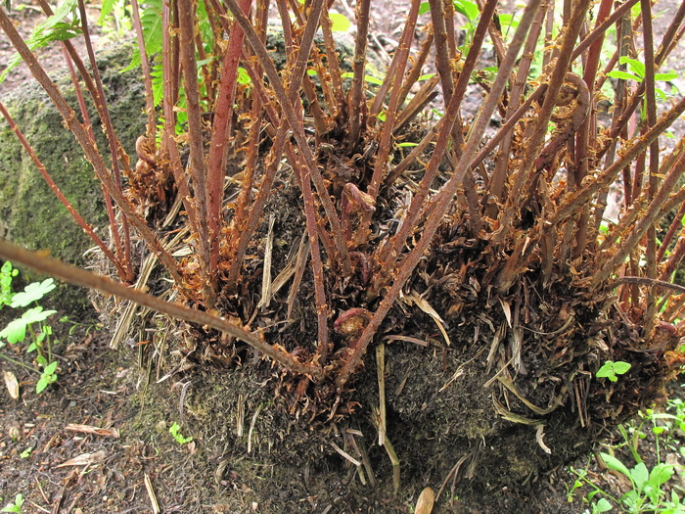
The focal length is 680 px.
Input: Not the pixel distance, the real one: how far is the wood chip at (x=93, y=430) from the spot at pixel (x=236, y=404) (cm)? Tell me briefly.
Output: My estimate is 20.1 centimeters.
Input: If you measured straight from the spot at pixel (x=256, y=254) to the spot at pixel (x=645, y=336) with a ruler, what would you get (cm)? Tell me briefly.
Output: It comes to 29.1 centimeters.
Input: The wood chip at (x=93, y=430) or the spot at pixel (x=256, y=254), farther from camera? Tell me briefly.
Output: The wood chip at (x=93, y=430) is the more distant one.
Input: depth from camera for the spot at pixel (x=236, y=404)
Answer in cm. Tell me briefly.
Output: Somewhere near 50.3 centimeters.
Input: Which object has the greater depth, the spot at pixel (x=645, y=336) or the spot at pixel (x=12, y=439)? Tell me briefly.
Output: The spot at pixel (x=12, y=439).
